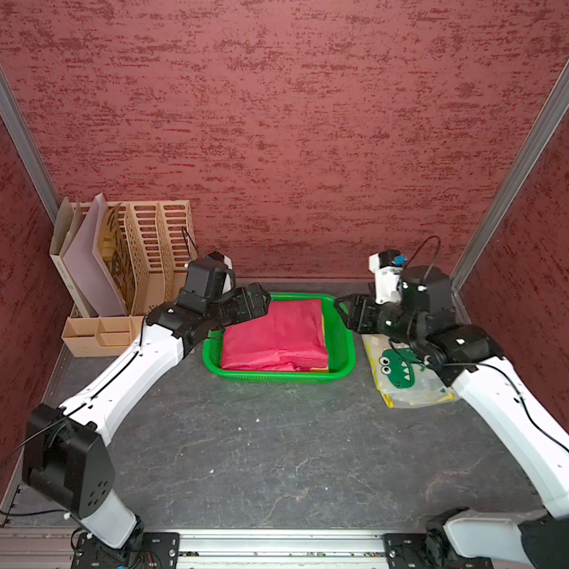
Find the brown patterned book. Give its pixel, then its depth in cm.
(115, 251), 103.2 cm
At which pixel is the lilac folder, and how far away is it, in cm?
(99, 296), 97.6 cm
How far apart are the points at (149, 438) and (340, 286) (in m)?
0.72
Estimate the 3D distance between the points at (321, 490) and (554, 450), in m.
0.50
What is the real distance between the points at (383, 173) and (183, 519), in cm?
93.6
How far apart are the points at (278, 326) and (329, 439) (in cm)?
30.3
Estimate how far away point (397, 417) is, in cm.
94.5
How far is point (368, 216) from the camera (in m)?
1.08
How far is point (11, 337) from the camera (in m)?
0.88
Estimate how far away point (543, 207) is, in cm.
90.2
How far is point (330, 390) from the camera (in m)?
0.99
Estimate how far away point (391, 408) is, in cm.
95.1
